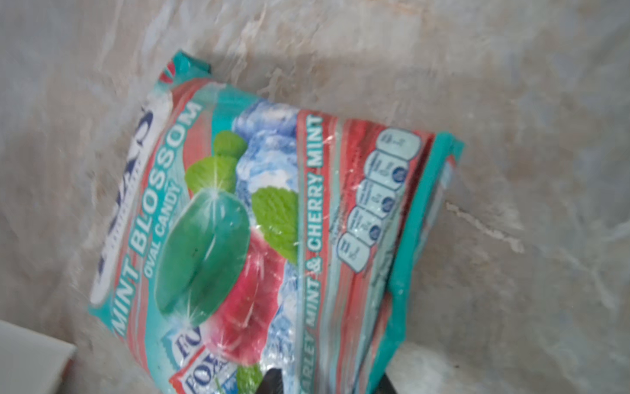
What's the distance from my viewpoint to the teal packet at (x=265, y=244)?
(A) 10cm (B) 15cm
(A)
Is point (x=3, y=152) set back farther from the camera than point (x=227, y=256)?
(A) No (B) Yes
(B)
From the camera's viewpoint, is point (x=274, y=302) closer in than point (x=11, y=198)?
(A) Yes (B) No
(A)
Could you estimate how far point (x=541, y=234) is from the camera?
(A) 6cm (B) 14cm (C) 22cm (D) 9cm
(D)
